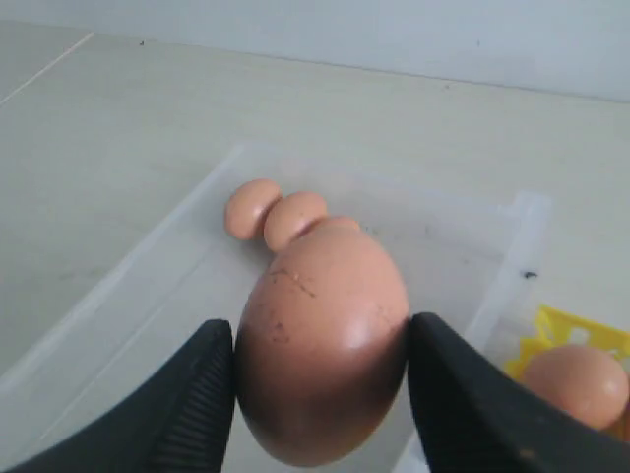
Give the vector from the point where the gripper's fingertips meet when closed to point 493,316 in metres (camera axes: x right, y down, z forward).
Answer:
(0.119, 0.033, 0.207)

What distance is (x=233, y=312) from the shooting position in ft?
1.227

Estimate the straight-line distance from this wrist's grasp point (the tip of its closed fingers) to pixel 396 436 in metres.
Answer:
0.202

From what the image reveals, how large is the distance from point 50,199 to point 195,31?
29.1cm

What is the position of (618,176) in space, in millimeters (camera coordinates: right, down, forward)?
(237, -31, 381)

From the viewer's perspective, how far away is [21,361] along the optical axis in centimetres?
38.7

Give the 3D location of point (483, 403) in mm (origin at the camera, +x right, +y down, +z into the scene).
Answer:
(27, 30, 78)

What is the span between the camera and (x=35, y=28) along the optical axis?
0.860 meters

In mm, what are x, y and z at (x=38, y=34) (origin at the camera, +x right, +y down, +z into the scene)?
(-469, -311, 836)

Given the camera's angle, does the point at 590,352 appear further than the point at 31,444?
No

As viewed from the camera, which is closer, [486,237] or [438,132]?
[486,237]

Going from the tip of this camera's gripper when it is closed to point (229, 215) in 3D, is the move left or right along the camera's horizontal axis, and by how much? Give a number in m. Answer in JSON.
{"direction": "left", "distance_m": 0.068}

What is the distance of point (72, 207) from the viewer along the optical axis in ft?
1.654

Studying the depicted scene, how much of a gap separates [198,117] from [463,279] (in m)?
0.361

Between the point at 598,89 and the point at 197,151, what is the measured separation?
39.0 centimetres

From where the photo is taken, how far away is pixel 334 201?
429 mm

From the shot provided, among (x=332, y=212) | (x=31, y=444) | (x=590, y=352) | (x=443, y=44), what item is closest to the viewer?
(x=590, y=352)

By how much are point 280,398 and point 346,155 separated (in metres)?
0.378

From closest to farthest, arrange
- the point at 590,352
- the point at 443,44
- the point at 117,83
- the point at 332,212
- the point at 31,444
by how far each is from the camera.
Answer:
the point at 590,352, the point at 31,444, the point at 332,212, the point at 443,44, the point at 117,83

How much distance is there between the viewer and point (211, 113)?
56.6cm

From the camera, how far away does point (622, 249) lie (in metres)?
0.340

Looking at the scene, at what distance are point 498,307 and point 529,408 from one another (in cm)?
27.3

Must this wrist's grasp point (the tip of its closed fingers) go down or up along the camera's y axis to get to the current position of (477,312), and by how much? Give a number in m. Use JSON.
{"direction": "down", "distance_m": 0.031}

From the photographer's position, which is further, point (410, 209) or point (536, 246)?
point (410, 209)

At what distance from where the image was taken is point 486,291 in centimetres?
34.1

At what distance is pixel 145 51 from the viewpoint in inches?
27.89

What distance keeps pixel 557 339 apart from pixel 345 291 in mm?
219
